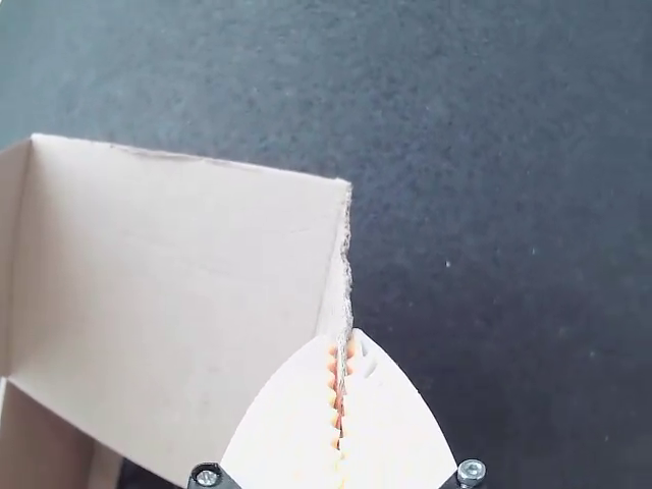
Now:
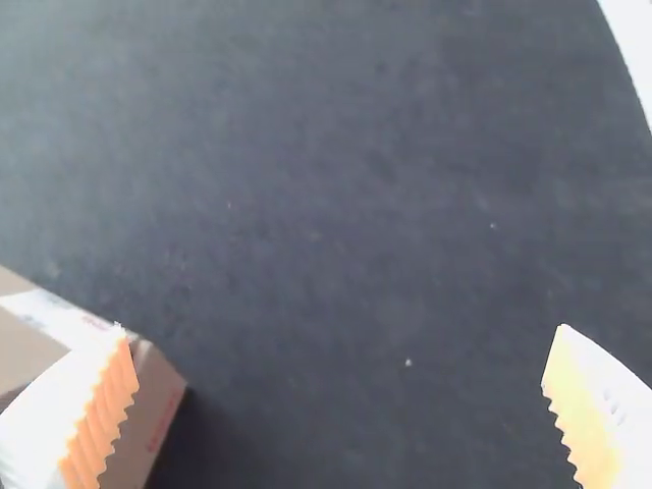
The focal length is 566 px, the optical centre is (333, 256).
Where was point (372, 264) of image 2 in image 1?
[627, 381]
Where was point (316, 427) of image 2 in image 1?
out of view
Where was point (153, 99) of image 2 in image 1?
[336, 66]
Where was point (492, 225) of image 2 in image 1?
out of view
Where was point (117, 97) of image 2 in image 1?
[283, 58]
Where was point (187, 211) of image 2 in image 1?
[387, 265]
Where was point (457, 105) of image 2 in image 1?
out of view
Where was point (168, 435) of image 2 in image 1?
out of view
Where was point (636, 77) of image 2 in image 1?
out of view
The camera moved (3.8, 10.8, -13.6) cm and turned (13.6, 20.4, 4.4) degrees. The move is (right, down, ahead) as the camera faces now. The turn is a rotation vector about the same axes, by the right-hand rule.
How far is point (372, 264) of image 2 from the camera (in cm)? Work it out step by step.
In image 1: (627, 381)
Lens distortion: too large to triangulate
Depth ≈ 39.1 cm
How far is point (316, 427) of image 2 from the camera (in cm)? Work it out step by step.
In image 1: out of view, so can't triangulate
Depth ≈ 33.6 cm
